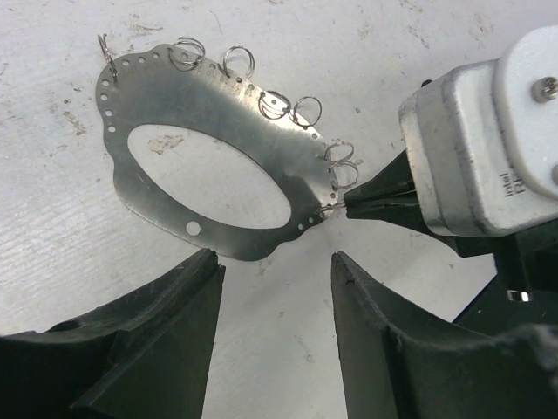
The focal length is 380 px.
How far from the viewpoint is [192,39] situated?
0.255 m

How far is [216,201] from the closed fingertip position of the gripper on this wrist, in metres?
0.103

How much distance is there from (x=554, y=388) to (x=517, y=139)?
69 mm

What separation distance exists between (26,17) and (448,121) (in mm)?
237

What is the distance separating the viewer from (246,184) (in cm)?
25.3

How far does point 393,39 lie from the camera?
34.3cm

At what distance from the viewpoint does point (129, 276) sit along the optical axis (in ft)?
0.696

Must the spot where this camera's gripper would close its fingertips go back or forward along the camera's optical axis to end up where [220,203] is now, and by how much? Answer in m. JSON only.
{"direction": "forward", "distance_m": 0.094}

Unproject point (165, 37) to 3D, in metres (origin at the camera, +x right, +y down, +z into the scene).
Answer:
(-0.074, -0.112, 0.247)

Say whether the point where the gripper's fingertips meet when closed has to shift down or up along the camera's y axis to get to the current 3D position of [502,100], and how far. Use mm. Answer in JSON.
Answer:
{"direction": "up", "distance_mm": 43}

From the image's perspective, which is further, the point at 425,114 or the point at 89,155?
the point at 89,155

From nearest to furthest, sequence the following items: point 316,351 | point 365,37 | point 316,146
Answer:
point 316,351 → point 316,146 → point 365,37

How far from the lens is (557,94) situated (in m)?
0.083

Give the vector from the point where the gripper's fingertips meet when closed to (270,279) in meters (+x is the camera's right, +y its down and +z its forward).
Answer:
(-0.003, 0.028, 0.099)

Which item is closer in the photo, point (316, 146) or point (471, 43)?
point (316, 146)

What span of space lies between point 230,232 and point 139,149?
7.4cm

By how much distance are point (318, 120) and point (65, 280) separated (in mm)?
198

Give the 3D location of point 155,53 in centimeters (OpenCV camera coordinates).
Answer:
(-7.8, -9.9, 24.2)

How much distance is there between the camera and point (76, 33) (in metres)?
0.223

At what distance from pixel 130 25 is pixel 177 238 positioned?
0.137 metres

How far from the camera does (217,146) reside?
0.818ft

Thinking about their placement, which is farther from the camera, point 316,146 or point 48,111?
point 316,146

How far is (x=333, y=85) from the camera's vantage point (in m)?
0.302

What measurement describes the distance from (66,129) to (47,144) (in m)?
0.013

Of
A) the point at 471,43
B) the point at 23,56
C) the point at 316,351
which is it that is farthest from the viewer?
the point at 471,43

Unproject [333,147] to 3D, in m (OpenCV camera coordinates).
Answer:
(0.042, -0.047, 0.290)

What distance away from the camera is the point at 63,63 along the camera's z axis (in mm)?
217
